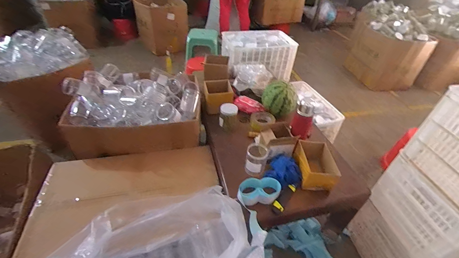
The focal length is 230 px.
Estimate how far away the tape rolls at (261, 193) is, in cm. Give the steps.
Edges: (237, 191), (281, 190)
Real size: about 16.7 cm
Size in the image = sqrt((281 - 237)^2 + (191 - 190)^2) = 44 px
Distance = focal length * real size / size in the image = 230 * 16.7 / 44 = 87.3 cm
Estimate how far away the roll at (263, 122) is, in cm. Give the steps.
Edges: (249, 122), (275, 122)
Real size: about 13.6 cm
Size in the image = 275 - 249 = 26 px
Distance = focal length * real size / size in the image = 230 * 13.6 / 26 = 120.3 cm
